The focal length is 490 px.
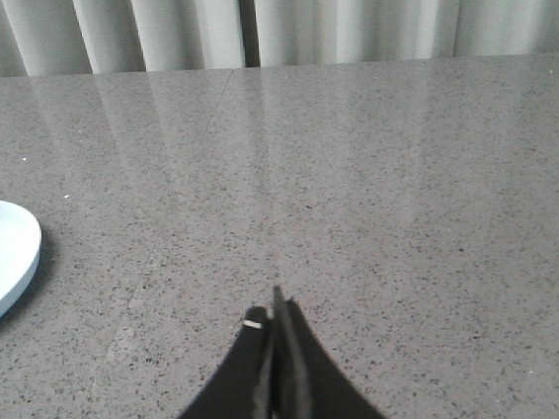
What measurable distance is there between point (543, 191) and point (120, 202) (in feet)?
1.21

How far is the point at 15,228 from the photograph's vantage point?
1.311ft

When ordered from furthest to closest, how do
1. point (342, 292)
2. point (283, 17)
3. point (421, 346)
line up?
point (283, 17) → point (342, 292) → point (421, 346)

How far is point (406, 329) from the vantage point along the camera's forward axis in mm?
305

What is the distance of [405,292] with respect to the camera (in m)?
0.33

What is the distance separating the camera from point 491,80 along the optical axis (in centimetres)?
61.5

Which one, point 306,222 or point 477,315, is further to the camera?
point 306,222

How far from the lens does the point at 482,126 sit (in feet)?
1.70

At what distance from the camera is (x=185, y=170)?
48.5 centimetres

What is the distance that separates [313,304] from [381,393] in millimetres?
75

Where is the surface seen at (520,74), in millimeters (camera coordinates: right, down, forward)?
(302, -169, 624)

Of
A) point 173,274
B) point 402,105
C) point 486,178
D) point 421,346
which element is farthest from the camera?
point 402,105

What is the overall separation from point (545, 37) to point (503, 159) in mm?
329

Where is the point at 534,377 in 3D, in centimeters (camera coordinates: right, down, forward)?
(14.0, 9.2, 27.3)

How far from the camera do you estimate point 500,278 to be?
0.34m

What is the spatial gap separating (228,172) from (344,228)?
0.468ft

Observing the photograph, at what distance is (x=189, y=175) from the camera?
47.6cm

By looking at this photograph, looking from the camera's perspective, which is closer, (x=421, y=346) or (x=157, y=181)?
(x=421, y=346)

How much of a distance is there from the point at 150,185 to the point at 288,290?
7.78 inches

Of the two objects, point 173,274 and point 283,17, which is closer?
point 173,274

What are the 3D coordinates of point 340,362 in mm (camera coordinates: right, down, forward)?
(36, 90, 288)

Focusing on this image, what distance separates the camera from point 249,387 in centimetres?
7.8

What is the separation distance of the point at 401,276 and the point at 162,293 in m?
0.17
